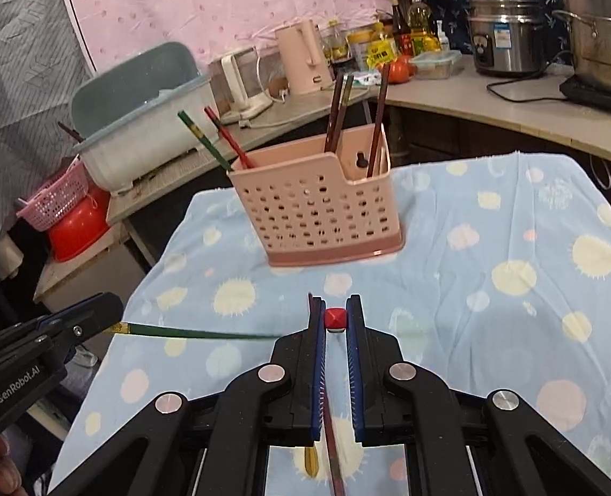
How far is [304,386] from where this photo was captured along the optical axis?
0.074 metres

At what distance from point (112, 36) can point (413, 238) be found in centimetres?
104.1

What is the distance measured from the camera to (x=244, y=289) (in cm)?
43.6

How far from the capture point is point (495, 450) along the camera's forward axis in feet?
0.159

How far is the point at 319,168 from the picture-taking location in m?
0.346

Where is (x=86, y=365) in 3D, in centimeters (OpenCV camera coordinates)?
(-69.0, 37.5, 83.0)

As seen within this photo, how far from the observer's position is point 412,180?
48.8cm

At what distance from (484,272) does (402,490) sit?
0.237 metres

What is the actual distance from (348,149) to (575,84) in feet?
2.047

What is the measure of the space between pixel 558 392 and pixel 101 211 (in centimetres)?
103.8

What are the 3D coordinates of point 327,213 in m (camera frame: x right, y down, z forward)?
(0.025, -0.040, 0.383)

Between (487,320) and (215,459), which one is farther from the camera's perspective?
(487,320)

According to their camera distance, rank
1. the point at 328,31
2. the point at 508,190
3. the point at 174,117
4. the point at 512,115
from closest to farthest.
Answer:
the point at 508,190
the point at 512,115
the point at 174,117
the point at 328,31

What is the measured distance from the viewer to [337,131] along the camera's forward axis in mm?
371

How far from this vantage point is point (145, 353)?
1.286 ft

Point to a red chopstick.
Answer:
(335,319)

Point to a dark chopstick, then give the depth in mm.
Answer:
(334,451), 239 mm

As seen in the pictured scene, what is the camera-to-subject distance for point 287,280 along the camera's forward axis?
0.426 m

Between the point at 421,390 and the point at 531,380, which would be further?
the point at 531,380
